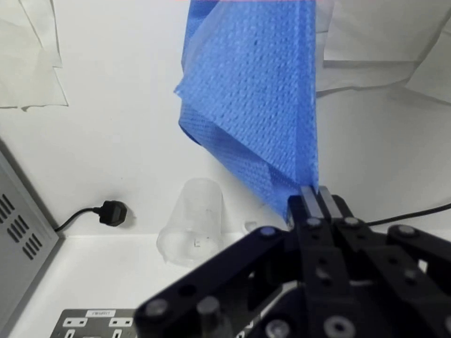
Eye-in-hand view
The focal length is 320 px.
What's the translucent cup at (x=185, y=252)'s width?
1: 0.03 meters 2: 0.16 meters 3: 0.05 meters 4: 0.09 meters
4
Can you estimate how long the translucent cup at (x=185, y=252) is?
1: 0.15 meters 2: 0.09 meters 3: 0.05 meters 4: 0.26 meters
1
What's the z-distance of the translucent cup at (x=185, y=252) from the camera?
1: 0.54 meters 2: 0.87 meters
1
